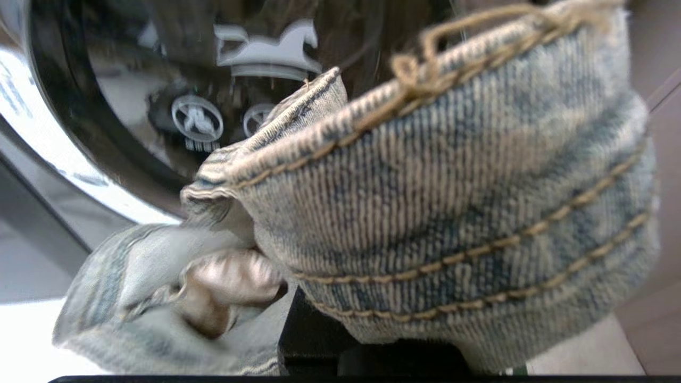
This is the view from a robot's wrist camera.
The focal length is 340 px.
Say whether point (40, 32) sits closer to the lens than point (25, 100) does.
yep

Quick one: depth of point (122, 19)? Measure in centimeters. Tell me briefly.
Its depth is about 29.6 centimetres.

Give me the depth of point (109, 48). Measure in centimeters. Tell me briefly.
31.5 centimetres.

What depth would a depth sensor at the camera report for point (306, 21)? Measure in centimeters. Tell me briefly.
I'd estimate 31.1 centimetres.

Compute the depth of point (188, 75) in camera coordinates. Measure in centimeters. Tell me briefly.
Around 34.3 centimetres.

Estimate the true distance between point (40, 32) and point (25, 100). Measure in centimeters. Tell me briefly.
I'd say 8.9 centimetres.

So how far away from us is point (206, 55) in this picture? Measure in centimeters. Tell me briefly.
Roughly 32.8 centimetres from the viewpoint.

